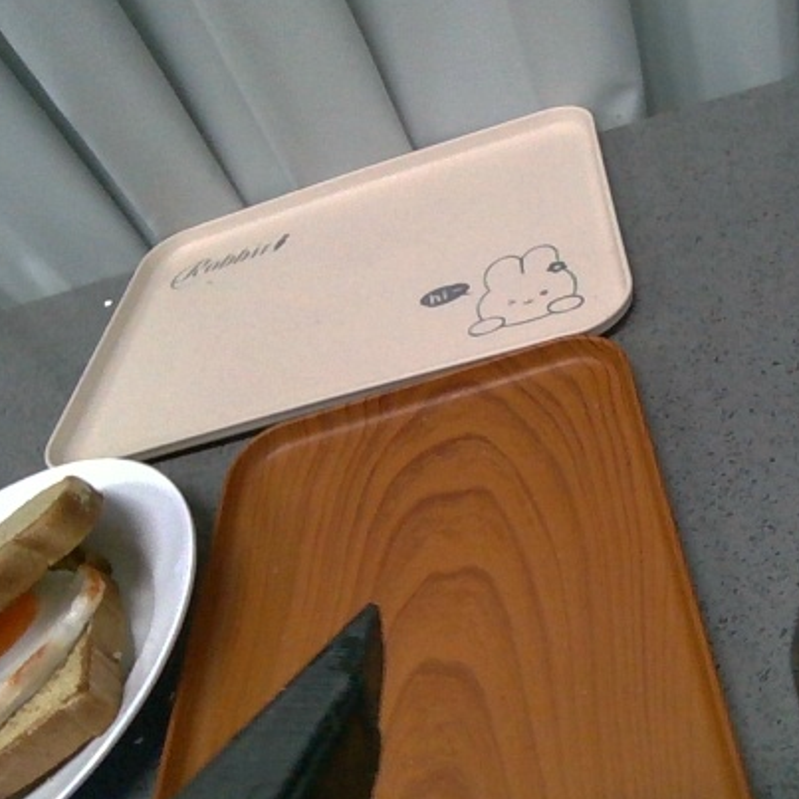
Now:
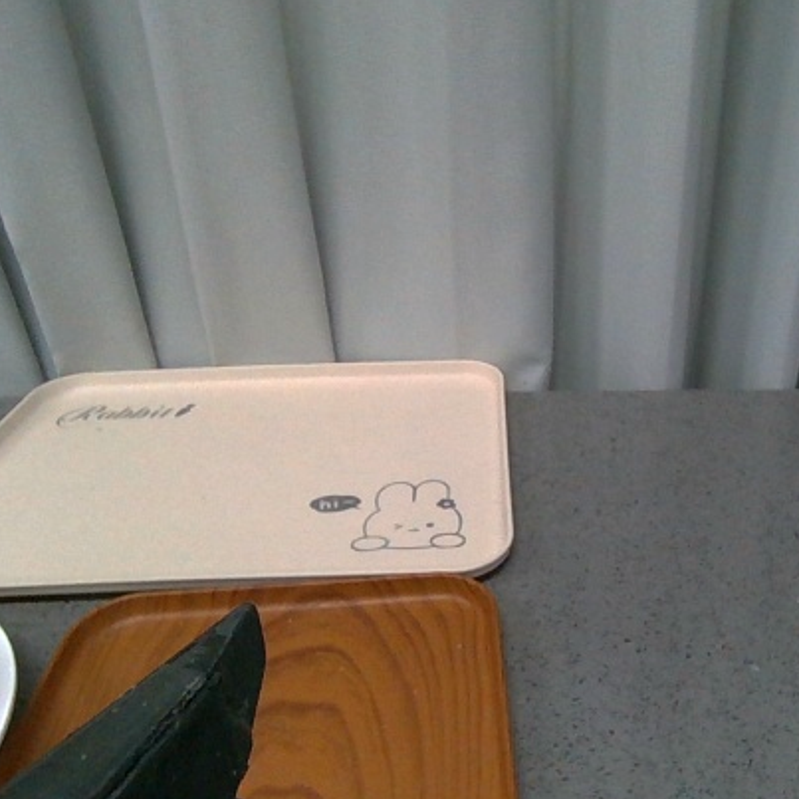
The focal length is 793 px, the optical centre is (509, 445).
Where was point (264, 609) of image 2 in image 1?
[396, 413]
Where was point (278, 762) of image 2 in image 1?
[442, 549]
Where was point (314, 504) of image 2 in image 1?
[424, 301]
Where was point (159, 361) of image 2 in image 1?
[244, 200]
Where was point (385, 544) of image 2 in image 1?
[502, 322]
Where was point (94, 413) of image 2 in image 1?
[201, 267]
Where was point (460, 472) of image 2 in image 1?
[565, 231]
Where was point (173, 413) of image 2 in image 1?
[271, 247]
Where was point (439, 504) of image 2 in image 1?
[549, 269]
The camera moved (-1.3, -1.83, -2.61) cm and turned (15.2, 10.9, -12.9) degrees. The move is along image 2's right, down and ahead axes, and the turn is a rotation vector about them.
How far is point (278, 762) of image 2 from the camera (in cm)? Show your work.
Match in image 1: (442, 549)
Lens distortion: small
With the camera's turn undone = (442, 549) rotated by (-15.2, -10.9, 12.9) degrees = (225, 745)
Disparity in x = 225 − 278 = -53 px
Pixels from centre = 225 − 509 = -284 px
Depth = (focal length × move right − pixels from centre × move ahead) / disparity = (793 × (-1.3) − (-284) × (-2.61)) / (-53) = (-1030.9 − 741.24) / (-53) = -1772.14 / (-53) = 33.4 cm
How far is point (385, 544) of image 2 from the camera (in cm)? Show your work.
Match in image 1: (502, 322)
Lens distortion: small
With the camera's turn undone = (502, 322) rotated by (-15.2, -10.9, 12.9) degrees = (354, 517)
Disparity in x = 354 − 385 = -31 px
Pixels from centre = 354 − 509 = -155 px
Depth = (focal length × move right − pixels from centre × move ahead) / disparity = (793 × (-1.3) − (-155) × (-2.61)) / (-31) = (-1030.9 − 404.55) / (-31) = -1435.45 / (-31) = 46.3 cm
